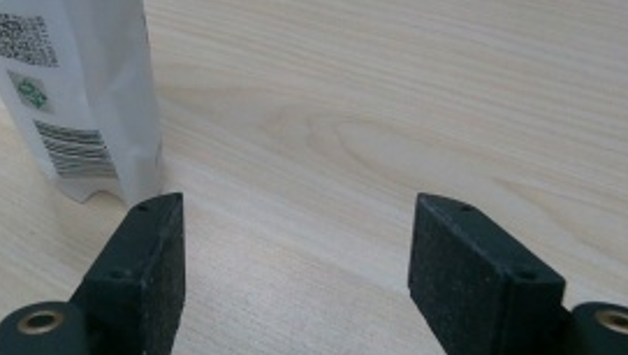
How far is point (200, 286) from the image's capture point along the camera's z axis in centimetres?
16.2

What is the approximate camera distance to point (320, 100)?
0.236m

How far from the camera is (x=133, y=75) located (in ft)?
0.481

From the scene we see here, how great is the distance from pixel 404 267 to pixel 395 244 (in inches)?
0.40

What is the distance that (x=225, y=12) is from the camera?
28.8 centimetres

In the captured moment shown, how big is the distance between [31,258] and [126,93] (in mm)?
70

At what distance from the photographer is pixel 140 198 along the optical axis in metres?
0.169

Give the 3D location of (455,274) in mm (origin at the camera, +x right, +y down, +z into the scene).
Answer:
(23, 16, 84)

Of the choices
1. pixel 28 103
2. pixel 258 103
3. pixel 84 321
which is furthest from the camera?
pixel 258 103

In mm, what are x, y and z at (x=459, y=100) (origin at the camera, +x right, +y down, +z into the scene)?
(66, -35, 243)

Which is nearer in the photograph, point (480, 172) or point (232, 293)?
point (232, 293)

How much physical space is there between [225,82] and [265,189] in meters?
0.073

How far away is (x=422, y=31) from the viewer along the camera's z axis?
0.941ft

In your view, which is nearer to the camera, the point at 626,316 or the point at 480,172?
the point at 626,316

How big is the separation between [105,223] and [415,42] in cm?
18.6

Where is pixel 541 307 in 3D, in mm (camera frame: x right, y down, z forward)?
(31, 18, 72)

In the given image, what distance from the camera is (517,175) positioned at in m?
0.211

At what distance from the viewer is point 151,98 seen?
161 mm

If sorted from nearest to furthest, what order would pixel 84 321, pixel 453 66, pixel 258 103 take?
pixel 84 321, pixel 258 103, pixel 453 66

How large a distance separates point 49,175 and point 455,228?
0.476 ft

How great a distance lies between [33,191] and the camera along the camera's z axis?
0.604ft

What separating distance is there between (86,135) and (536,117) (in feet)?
0.628
